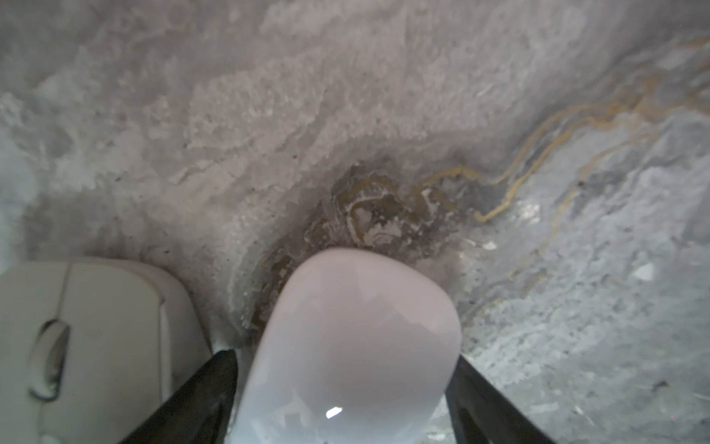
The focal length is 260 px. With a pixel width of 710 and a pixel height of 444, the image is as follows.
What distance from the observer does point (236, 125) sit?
0.224 feet

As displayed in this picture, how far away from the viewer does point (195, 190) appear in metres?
0.075

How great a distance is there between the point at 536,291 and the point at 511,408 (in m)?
0.033

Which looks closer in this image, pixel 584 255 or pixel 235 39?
pixel 235 39

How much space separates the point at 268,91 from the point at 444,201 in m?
0.056

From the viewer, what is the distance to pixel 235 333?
96mm

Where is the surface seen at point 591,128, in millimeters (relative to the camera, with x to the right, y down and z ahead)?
(60, -22, 68)

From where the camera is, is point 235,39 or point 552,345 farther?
point 552,345

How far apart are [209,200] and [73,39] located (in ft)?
0.163

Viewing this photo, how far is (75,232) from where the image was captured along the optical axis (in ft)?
0.265

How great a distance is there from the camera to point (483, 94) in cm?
6.6

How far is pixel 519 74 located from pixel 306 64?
52mm

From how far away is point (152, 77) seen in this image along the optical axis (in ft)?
0.210

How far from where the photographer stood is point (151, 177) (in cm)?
7.4

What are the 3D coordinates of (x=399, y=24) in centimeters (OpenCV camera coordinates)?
(1.0, -4.3, 6.0)

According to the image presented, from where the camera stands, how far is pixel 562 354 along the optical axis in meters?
0.096

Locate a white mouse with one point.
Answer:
(355, 341)

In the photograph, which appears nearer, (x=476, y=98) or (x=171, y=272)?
(x=476, y=98)
